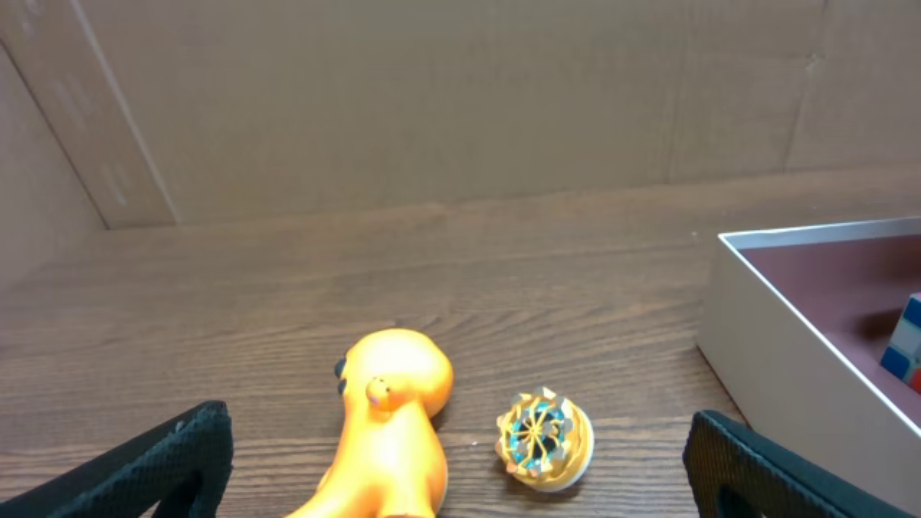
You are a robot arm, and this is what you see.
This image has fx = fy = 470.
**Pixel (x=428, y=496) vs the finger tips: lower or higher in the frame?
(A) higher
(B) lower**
B

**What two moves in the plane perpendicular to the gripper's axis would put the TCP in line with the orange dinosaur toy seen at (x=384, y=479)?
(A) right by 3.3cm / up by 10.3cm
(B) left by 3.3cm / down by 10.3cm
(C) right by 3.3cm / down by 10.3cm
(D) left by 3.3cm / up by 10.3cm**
B

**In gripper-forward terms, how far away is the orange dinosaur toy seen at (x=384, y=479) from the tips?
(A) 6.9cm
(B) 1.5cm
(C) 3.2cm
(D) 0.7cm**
A

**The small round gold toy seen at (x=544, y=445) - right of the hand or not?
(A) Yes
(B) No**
A

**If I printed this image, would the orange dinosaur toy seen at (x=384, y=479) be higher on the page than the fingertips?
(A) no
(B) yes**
A

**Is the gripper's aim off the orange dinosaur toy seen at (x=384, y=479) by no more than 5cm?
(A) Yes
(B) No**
B

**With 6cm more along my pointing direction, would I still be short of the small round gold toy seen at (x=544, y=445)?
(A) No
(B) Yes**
B

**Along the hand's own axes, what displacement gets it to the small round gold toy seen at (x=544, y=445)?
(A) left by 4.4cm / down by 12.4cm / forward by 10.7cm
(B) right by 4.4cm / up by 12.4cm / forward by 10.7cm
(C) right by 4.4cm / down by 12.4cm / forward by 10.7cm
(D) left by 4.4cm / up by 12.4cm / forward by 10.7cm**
C

